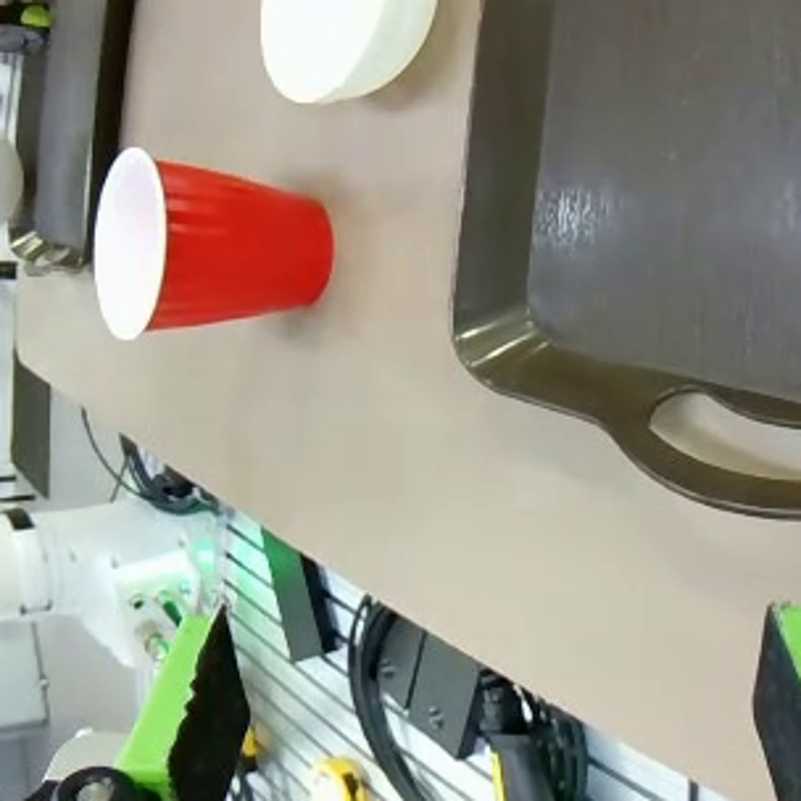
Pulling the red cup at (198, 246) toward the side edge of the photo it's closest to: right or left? Left
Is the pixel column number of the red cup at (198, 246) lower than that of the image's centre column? Yes
